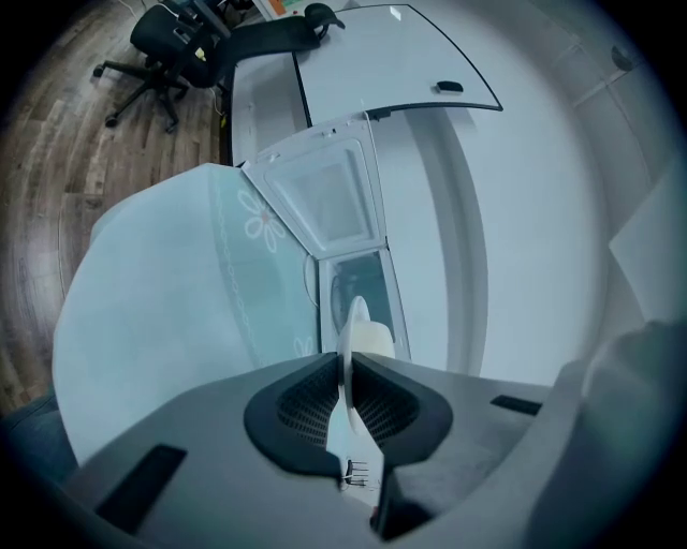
**Question:** Tell me how far into the scene the point at (x=316, y=240) sits, measured from the camera. Give it in inches.
**Answer:** 18.4

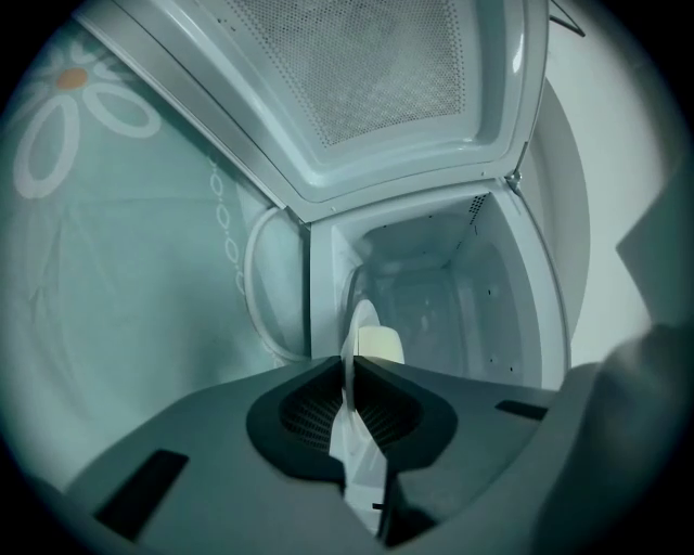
**Question:** Tell me how far into the scene the point at (x=228, y=261) sits, measured from the camera. Give it in inches.
**Answer:** 4.2

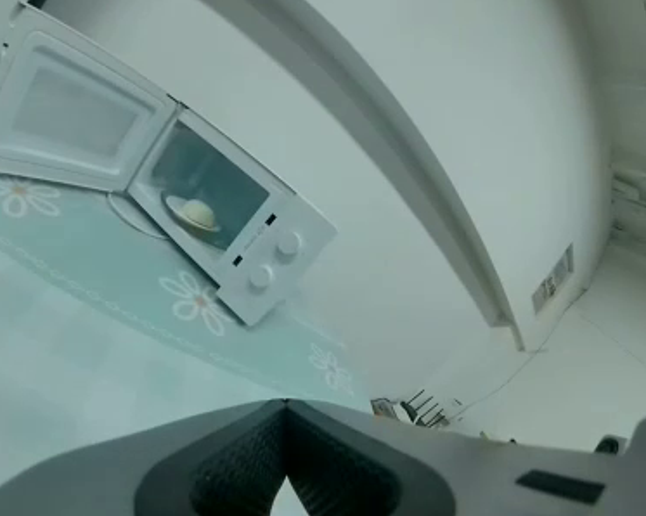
**Question:** Tell me how far into the scene the point at (x=167, y=118) sits, measured from the camera. Give it in inches.
**Answer:** 17.8

